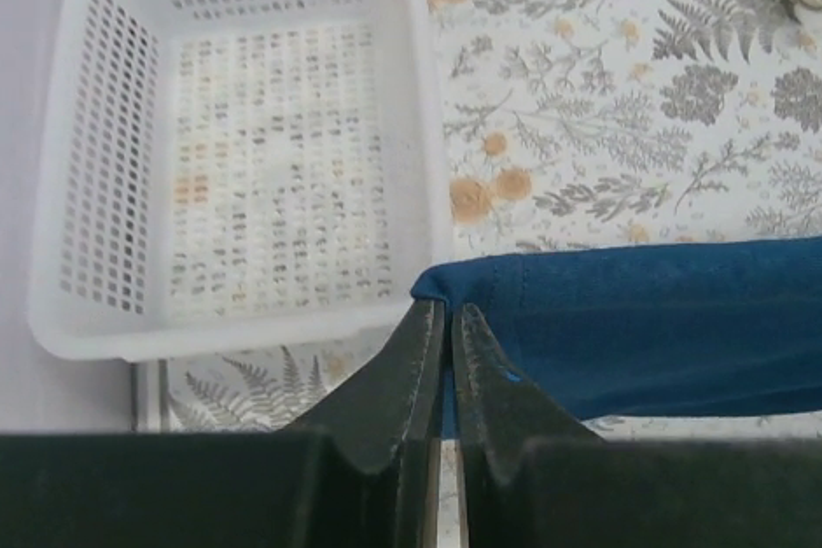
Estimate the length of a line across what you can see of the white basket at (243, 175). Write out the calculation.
Physical span ≈ 26.5 cm
Opposite edges: (45, 145), (438, 107)
Span in the image = sqrt((438 - 45)^2 + (145 - 107)^2) = 395 px
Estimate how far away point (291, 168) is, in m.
0.560
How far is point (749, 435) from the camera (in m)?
0.473
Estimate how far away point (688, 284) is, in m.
0.185
